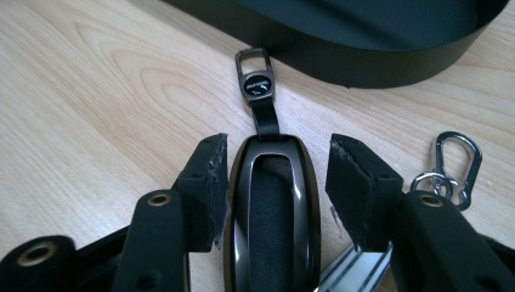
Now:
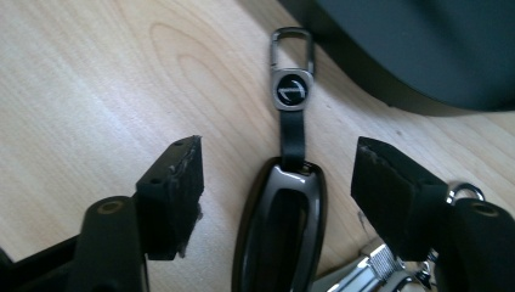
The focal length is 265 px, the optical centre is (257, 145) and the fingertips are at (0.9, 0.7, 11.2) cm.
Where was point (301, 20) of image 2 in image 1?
[256, 41]
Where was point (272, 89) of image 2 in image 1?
[242, 90]
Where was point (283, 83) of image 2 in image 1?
[249, 82]
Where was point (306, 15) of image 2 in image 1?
[260, 36]
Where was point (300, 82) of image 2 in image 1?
[263, 79]
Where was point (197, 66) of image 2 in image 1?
[178, 90]
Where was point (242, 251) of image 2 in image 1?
[231, 229]
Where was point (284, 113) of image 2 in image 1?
[255, 103]
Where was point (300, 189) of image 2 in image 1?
[279, 152]
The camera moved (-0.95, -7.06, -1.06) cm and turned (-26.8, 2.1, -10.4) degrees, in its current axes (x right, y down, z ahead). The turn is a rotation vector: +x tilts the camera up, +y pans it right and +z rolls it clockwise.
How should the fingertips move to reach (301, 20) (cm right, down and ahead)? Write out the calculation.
In image 1: (256, 41)
Lens distortion: small
Without the rotation = (256, 41) rotated by (26.8, -2.1, 10.4) degrees = (284, -149)
Disparity in y = -149 - 20 = -169 px
Pixels from centre = -149 - 145 = -294 px
Depth = (focal length × move down - pixels from centre × move ahead) / disparity = (265 × (-7.06) - (-294) × (-1.06)) / (-169) = (-1870.9 - 311.64) / (-169) = -2182.54 / (-169) = 12.9 cm
Right of the camera = (x - centre x) × depth / focal length = (301 - 257) × 12.9 / 265 = 2.1 cm
Down from the camera = (y - centre y) × depth / focal length = (20 - 145) × 12.9 / 265 = -6.1 cm
Offset = (right, down, depth) - fingertips = (2.1, -6.1, 12.9) - (0.9, 0.7, 11.2) = (1.2, -6.8, 1.7) cm
If I closed now, would that point be between the fingertips? no
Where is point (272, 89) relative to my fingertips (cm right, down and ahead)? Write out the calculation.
In image 1: (242, 90)
Lens distortion: small
Without the rotation = (242, 90) rotated by (26.8, -2.1, 10.4) degrees = (253, -69)
Disparity in y = -69 - 89 = -158 px
Pixels from centre = -69 - 145 = -214 px
Depth = (focal length × move down - pixels from centre × move ahead) / disparity = (265 × (-7.06) - (-214) × (-1.06)) / (-158) = (-1870.9 - 226.84) / (-158) = -2097.74 / (-158) = 13.3 cm
Right of the camera = (x - centre x) × depth / focal length = (272 - 257) × 13.3 / 265 = 0.8 cm
Down from the camera = (y - centre y) × depth / focal length = (89 - 145) × 13.3 / 265 = -2.8 cm
Offset = (right, down, depth) - fingertips = (0.8, -2.8, 13.3) - (0.9, 0.7, 11.2) = (-0.1, -3.5, 2.1) cm
If I closed now, would that point be between the fingertips? no
